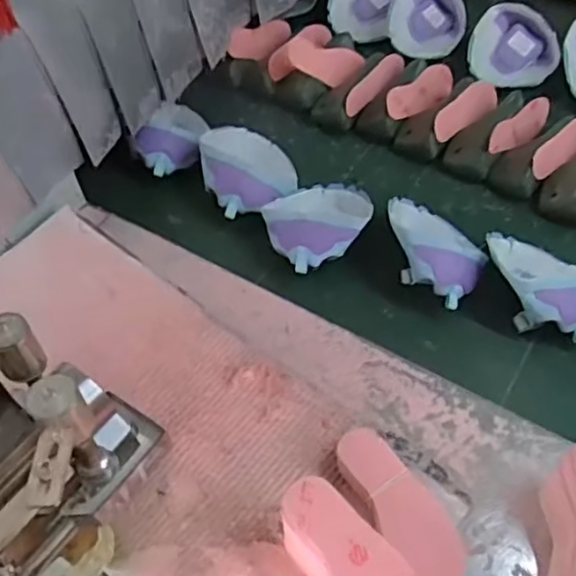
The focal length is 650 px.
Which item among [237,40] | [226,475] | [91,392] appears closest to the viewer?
[91,392]

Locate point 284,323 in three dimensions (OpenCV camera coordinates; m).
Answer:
(-0.003, 0.039, 0.707)

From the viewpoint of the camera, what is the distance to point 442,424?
0.632m

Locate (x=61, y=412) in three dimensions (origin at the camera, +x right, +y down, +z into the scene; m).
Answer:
(-0.136, 0.075, 0.389)

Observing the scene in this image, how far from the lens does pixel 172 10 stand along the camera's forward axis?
2.690 ft

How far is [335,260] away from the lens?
0.764m

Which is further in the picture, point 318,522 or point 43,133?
point 43,133

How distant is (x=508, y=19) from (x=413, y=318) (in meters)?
0.536

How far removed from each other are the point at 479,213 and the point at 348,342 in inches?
10.68

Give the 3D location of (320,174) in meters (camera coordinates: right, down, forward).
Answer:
(0.044, -0.153, 0.895)

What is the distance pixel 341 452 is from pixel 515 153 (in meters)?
0.476

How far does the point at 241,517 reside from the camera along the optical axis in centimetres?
57.4

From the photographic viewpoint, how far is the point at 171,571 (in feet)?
1.799

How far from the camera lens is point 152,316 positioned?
27.71 inches

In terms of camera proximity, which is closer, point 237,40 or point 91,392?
point 91,392

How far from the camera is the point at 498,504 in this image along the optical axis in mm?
580

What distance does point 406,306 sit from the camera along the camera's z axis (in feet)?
2.408

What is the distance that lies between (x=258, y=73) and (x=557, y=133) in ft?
1.431

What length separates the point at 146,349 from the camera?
0.679 meters

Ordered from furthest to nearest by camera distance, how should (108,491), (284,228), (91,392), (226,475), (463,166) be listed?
(463,166) > (284,228) > (226,475) > (108,491) > (91,392)

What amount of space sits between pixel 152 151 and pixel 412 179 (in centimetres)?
34.8

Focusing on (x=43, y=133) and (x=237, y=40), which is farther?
(x=237, y=40)

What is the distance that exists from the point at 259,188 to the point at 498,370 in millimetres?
361
